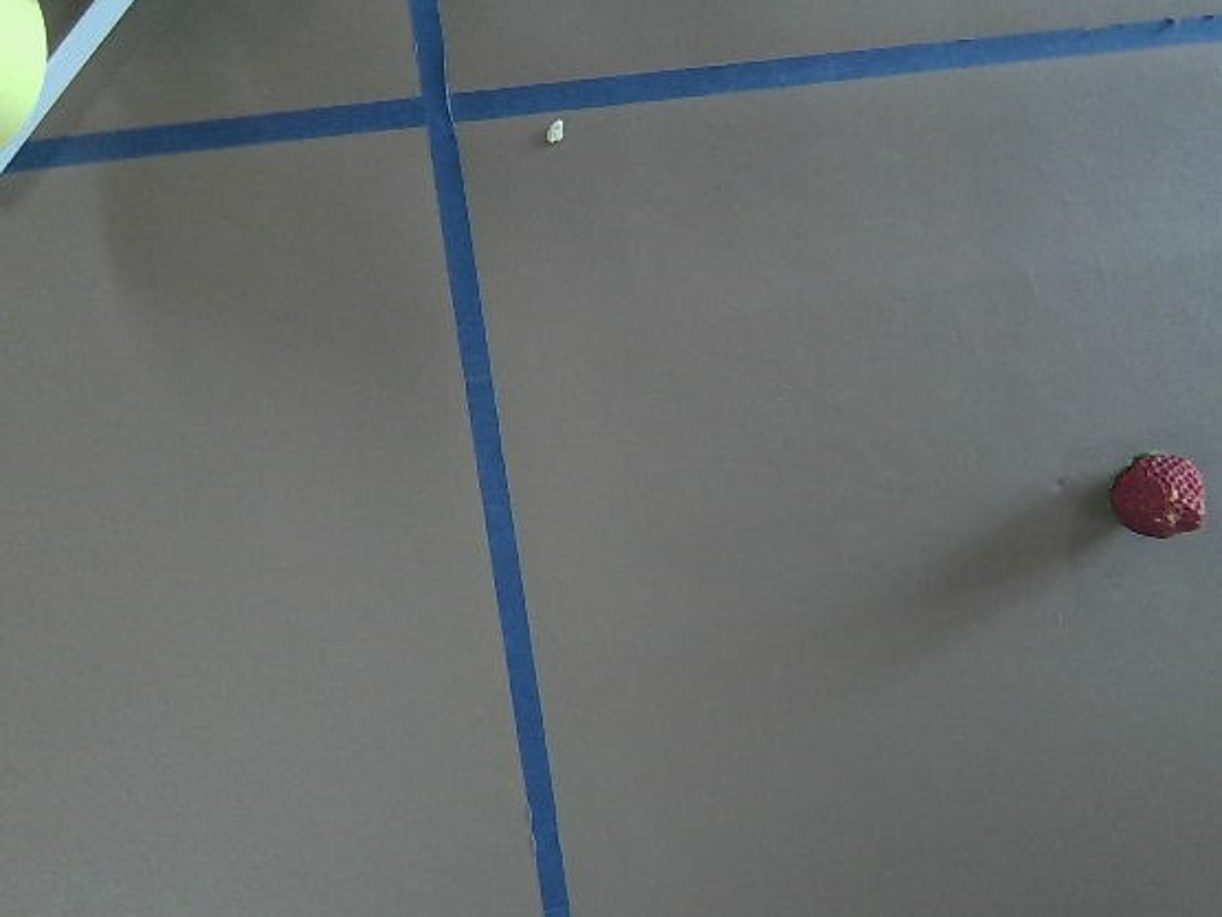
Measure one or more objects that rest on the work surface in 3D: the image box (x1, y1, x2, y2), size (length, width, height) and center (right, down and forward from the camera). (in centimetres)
1. red raspberry: [1110, 453, 1207, 539], [2.7, 2.6, 3.3], [19.3, 1.3, 35.0] cm

